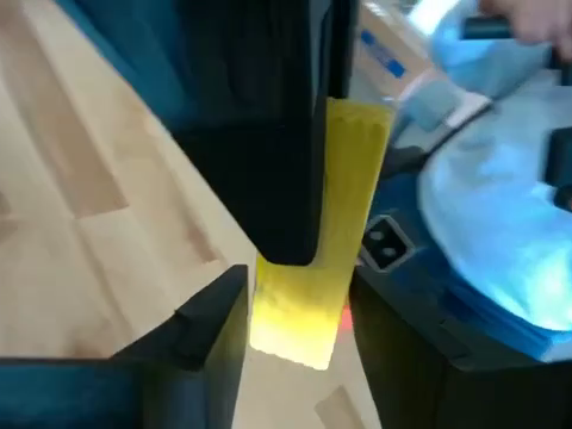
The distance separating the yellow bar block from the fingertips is 13 mm.
